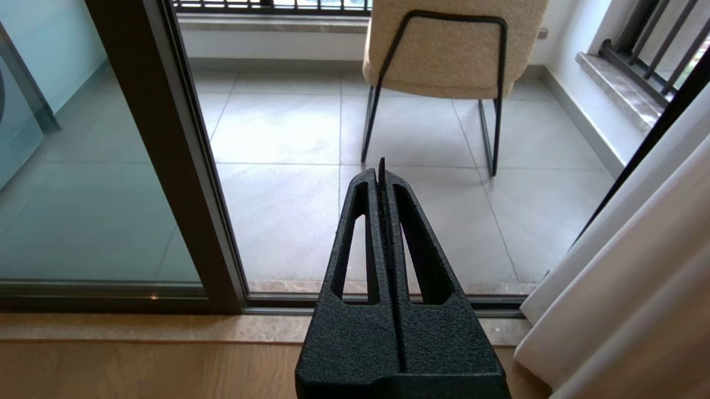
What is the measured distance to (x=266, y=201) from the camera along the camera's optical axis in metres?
1.567

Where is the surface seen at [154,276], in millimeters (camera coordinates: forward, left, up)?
(1053, 551, -211)

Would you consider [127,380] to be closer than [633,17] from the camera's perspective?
Yes

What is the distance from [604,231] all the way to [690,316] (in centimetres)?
18.8

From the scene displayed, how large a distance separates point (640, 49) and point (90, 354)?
2.428 metres

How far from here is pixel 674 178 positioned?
0.622m

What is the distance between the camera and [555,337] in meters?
0.940

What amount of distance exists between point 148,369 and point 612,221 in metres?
1.172

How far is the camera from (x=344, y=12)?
2.254 metres

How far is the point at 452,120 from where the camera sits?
206.3cm

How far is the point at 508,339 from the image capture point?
3.721ft

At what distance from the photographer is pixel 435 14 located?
126.6 centimetres

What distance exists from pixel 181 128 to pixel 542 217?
54.31 inches

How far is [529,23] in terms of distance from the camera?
4.164 ft

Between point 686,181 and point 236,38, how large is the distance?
2169 millimetres

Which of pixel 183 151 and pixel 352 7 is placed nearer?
pixel 183 151

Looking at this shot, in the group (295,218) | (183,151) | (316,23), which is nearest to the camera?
(183,151)

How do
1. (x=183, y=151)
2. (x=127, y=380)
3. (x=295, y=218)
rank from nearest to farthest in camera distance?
(x=183, y=151), (x=127, y=380), (x=295, y=218)

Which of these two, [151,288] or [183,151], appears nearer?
[183,151]

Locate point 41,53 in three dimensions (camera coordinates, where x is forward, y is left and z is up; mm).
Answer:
(600, 493, 229)

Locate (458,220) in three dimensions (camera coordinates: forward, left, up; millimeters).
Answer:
(1534, -399, -85)

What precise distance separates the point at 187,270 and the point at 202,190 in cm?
33.5

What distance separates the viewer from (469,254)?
141.5 cm
